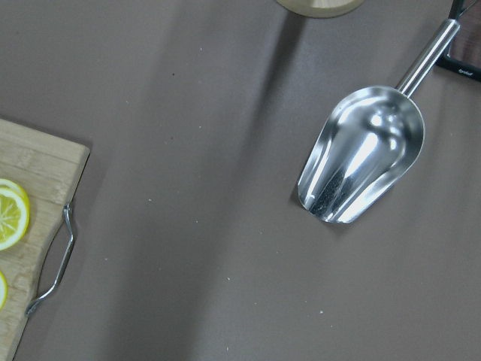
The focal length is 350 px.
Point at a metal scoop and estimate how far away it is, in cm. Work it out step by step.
Position in the image: (361, 165)
Edge pixels: (361, 89), (421, 149)
Apparent span = √((421 − 361)² + (149 − 89)²) = 85 px
True span ≈ 8.6 cm
Distance = focal length × true span ÷ apparent span = 350 × 8.6 ÷ 85 = 35.4 cm
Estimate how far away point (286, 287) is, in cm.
36.4
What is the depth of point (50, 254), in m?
0.359
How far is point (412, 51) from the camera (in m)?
0.408
